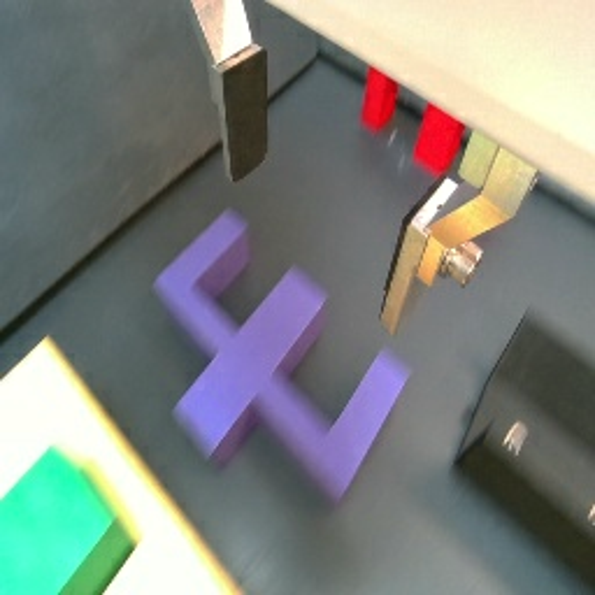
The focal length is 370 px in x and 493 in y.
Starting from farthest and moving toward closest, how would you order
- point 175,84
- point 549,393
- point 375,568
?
point 175,84 → point 549,393 → point 375,568

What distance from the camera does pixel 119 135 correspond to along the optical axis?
28.8 centimetres

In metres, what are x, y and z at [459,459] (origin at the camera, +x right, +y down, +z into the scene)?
(0.102, 0.072, 0.219)

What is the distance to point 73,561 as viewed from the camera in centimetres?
12.5

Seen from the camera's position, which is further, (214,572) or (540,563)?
(540,563)

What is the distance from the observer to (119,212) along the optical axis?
29.0cm

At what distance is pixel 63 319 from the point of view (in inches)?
10.31

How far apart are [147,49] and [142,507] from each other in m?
0.27

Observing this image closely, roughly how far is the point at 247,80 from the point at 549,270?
10.85 inches

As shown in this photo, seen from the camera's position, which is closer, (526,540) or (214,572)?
(214,572)

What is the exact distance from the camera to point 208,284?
10.14 inches

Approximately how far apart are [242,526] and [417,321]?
6.35 inches

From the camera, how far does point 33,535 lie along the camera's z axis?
0.421ft

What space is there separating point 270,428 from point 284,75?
0.29 m

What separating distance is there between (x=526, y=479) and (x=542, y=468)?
0.05 m

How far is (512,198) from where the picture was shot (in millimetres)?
96

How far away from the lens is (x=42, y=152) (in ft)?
0.85

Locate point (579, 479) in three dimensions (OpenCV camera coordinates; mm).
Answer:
(174, 81, 217)

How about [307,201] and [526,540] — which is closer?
[526,540]

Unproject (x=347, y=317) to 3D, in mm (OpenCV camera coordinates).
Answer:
(42, 10, 271)

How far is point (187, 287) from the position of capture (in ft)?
0.79

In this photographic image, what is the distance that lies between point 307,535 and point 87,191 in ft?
0.79

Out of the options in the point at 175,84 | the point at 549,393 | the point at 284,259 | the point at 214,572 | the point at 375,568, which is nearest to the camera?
the point at 214,572
